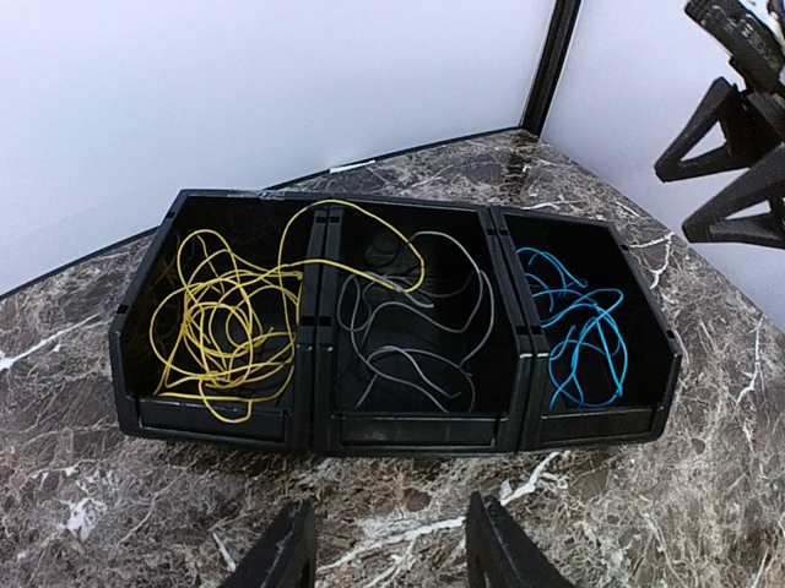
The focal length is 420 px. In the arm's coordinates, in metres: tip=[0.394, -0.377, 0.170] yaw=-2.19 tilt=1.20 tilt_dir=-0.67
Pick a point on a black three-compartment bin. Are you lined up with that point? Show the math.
Black three-compartment bin: at (461, 364)
Going straight down, the gripper lands at: (359, 579)
Offset right in the image ≈ 0.063 m
Offset up in the image ≈ 0.135 m
Image right, in the arm's axes = (cos(yaw), sin(yaw)) = (cos(-2.19), sin(-2.19)) = (-0.580, -0.814)
Image up, in the arm's axes = (-sin(yaw), cos(yaw)) = (0.814, -0.580)
Move = offset right * image right + offset up * image up = 0.063 * (-0.580, -0.814) + 0.135 * (0.814, -0.580) = (0.073, -0.130) m
New position = tip + move = (0.394, -0.377) + (0.073, -0.130) = (0.467, -0.507) m
Length of the move = sqrt(0.073^2 + (-0.130)^2) = 0.149 m
Lined up (within 0.02 m)? 0.149 >= 0.02, so no
